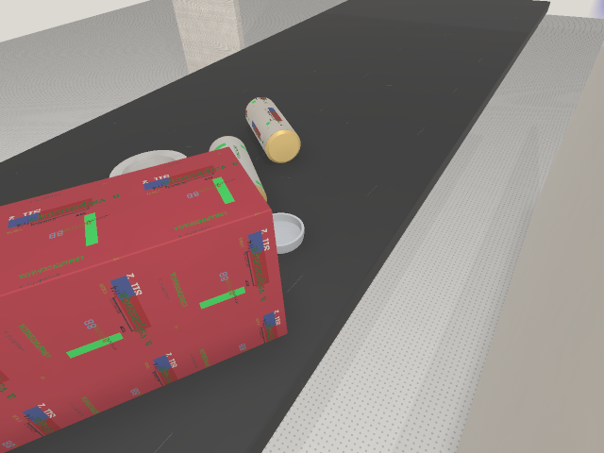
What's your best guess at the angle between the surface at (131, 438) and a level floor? 0 deg
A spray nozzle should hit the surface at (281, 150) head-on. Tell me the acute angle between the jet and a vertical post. 90 deg
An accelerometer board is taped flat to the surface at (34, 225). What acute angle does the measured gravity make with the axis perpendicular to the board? 0 deg
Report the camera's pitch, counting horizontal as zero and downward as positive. 41 deg
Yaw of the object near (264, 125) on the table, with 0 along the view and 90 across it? 17 deg
